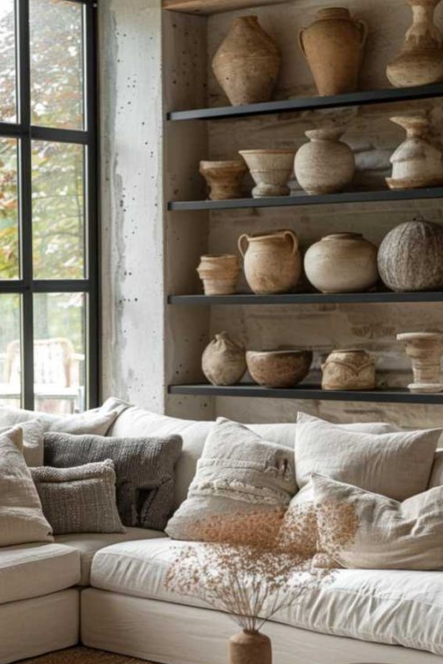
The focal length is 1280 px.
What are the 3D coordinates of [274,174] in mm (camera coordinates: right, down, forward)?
(241, -722, 5879)

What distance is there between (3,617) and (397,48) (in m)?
3.01

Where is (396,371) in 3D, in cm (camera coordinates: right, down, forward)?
(79, 18, 578)

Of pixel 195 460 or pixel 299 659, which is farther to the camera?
pixel 195 460

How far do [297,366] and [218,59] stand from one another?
1496 millimetres

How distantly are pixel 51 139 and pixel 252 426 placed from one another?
6.21 feet

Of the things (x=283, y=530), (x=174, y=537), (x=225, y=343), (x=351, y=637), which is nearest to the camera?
(x=283, y=530)

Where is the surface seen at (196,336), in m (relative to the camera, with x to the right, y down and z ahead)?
(-0.12, 0.02, 6.34)

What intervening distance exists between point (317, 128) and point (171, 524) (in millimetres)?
2114

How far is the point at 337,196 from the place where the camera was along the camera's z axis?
561cm

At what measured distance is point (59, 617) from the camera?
4623 mm

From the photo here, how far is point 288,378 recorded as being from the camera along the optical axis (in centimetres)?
576

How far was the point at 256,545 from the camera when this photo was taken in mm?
3220

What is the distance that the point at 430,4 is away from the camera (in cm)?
538

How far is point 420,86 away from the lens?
211 inches

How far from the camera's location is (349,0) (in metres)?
5.82

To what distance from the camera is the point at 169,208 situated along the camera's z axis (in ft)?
20.2

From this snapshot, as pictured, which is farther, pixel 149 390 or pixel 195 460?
pixel 149 390

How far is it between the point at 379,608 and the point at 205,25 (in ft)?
11.2

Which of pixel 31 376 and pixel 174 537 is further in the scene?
pixel 31 376

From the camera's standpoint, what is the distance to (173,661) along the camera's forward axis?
4437mm

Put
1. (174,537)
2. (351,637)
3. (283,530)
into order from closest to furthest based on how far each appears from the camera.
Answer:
(283,530) < (351,637) < (174,537)

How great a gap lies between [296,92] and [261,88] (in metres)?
0.18
